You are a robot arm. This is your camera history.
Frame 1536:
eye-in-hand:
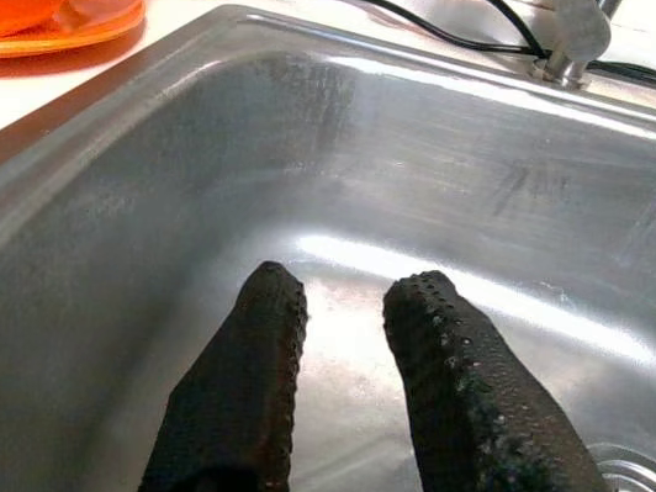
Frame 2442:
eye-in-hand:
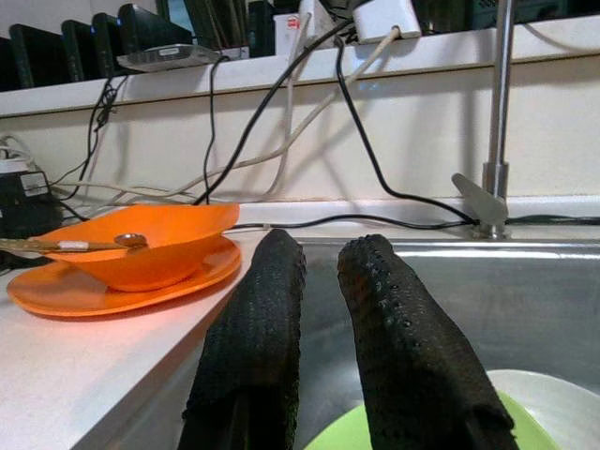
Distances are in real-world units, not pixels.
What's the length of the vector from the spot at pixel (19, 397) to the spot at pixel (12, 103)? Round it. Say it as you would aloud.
Sixty centimetres
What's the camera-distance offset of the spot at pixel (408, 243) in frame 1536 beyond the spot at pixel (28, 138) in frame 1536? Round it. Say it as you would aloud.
Twenty-three centimetres
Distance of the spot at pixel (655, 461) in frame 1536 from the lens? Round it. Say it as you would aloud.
Thirty-seven centimetres
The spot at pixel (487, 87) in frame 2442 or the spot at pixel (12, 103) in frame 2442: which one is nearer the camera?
The spot at pixel (487, 87) in frame 2442
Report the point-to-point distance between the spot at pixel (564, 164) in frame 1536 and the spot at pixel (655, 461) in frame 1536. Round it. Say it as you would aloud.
Twenty-three centimetres
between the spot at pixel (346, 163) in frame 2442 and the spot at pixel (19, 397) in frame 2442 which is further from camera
The spot at pixel (346, 163) in frame 2442
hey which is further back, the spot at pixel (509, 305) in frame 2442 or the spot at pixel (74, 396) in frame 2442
The spot at pixel (509, 305) in frame 2442
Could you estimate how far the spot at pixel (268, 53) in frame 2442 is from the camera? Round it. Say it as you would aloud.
Fifty-six centimetres
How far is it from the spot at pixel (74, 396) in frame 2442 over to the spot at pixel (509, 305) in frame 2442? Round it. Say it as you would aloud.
Forty-two centimetres
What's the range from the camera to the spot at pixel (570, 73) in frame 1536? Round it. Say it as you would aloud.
Thirty-six centimetres
